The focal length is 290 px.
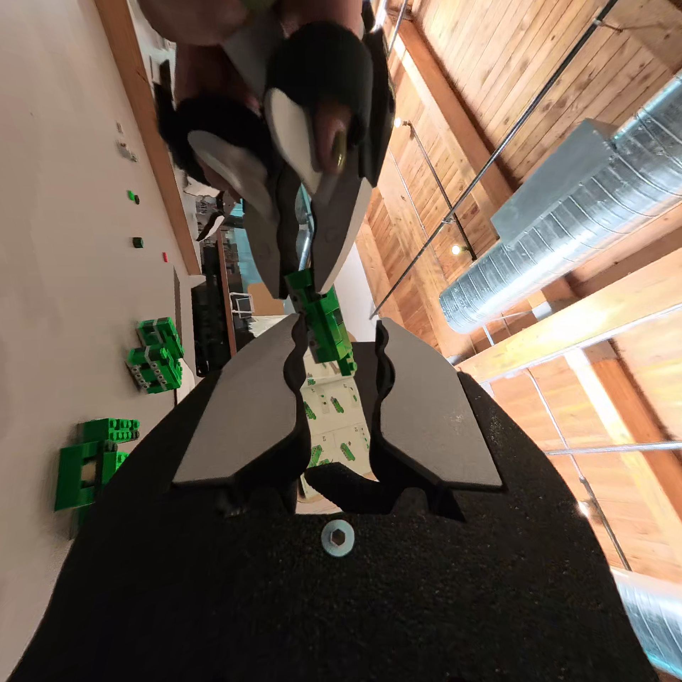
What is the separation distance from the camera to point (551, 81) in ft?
6.124

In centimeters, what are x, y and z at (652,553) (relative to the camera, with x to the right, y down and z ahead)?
(237.1, 162.2, 217.9)

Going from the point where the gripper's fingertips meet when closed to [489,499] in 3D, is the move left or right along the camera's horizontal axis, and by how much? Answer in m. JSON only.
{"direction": "right", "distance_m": 0.030}

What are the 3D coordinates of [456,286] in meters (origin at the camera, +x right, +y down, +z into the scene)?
(1.004, -0.472, 2.477)

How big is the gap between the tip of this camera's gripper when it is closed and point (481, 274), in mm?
2395

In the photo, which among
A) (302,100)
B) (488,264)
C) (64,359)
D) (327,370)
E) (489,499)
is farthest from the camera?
(488,264)

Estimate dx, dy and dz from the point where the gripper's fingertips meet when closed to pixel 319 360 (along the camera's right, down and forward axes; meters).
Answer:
(-0.012, 0.020, 0.008)

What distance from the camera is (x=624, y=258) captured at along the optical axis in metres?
2.066

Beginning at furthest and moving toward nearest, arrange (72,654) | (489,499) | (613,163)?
(613,163)
(489,499)
(72,654)

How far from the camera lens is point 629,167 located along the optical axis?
1349mm

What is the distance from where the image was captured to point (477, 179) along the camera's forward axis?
248.3cm

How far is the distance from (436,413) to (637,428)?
2808 millimetres

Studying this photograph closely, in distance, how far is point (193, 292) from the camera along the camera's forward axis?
2.477m

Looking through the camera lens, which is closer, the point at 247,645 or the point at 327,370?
the point at 247,645

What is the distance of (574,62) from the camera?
222.0cm

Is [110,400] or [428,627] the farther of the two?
[110,400]

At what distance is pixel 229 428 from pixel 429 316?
12.217ft

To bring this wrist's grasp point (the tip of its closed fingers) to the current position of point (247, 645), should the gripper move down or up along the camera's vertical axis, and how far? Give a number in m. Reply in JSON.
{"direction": "down", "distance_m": 0.051}

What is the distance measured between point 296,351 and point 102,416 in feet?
0.656

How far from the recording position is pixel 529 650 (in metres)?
0.039

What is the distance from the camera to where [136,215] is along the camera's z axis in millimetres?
358

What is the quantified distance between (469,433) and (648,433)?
287.8cm

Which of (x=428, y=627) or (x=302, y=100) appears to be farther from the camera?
(x=302, y=100)

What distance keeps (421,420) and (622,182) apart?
202.7cm

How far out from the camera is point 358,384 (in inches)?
25.50

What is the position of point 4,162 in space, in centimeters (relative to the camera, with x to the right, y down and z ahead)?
(-17.1, -9.1, 14.6)

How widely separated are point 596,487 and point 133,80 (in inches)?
141.40
